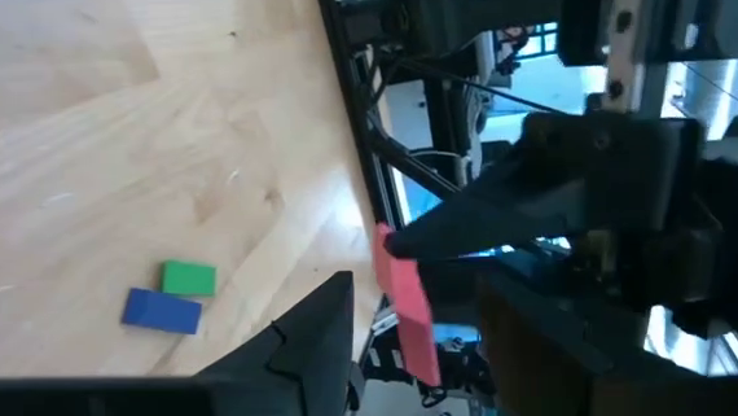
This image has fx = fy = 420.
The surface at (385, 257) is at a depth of 12.4 cm.
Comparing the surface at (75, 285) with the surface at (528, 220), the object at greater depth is the surface at (75, 285).
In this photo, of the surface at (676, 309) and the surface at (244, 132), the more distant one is the surface at (244, 132).
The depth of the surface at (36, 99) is 19.5 cm.
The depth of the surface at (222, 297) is 29.7 cm.
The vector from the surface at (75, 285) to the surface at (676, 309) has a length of 25.5 cm.
